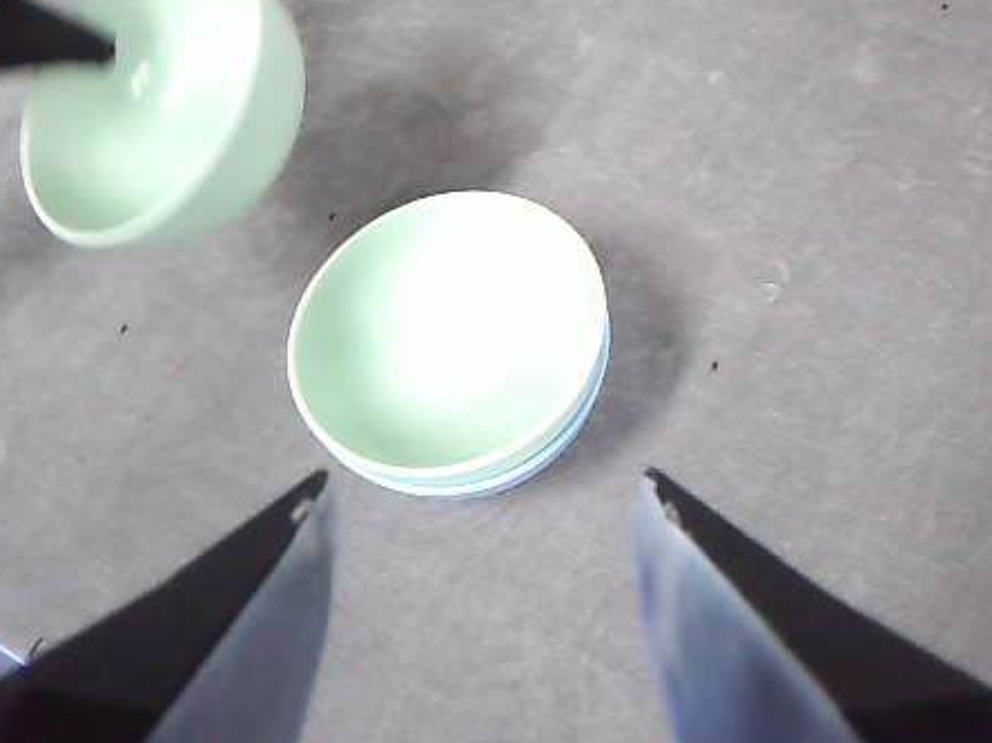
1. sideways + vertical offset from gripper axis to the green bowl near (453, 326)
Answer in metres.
left 0.015 m / down 0.110 m
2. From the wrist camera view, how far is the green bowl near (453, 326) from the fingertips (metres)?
0.340 m
